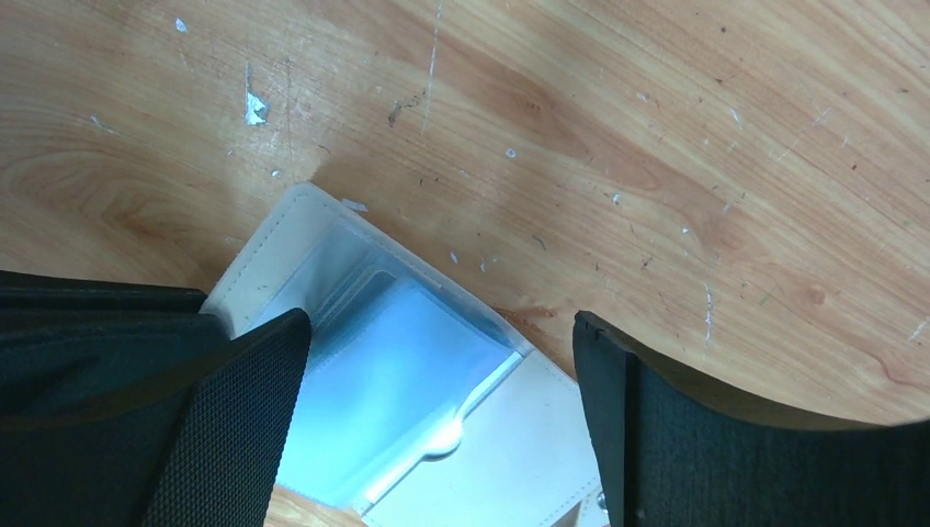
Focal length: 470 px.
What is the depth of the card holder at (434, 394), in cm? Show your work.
Actual size ≈ 9.6 cm
Edge pixels: (323, 502), (469, 294)
Size in the image = √((469 - 323)² + (502 - 294)²) = 254 px
Distance = focal length × actual size / size in the image = 470 × 9.6 / 254 = 17.8 cm
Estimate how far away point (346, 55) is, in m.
0.140
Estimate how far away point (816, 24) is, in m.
0.146
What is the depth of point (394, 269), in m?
0.147
